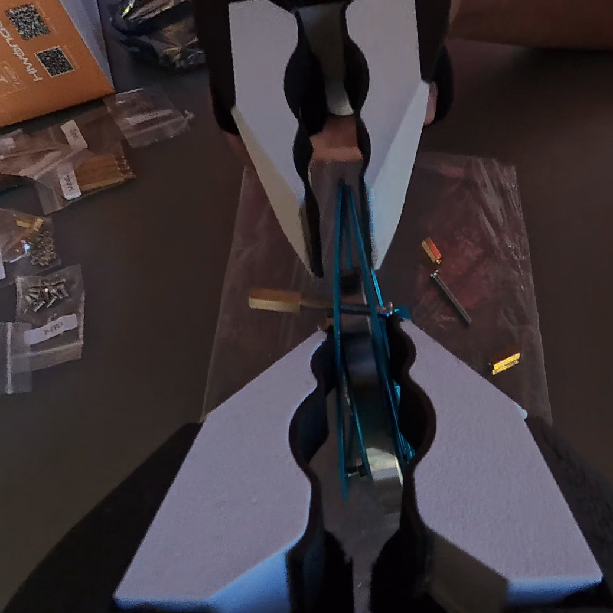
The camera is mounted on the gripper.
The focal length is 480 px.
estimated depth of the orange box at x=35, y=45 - 14.1 in
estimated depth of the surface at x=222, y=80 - 7.4 in
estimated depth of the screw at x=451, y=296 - 10.1 in
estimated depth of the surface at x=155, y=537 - 2.8 in
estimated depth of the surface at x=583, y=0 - 11.8 in
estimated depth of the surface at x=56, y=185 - 13.8 in
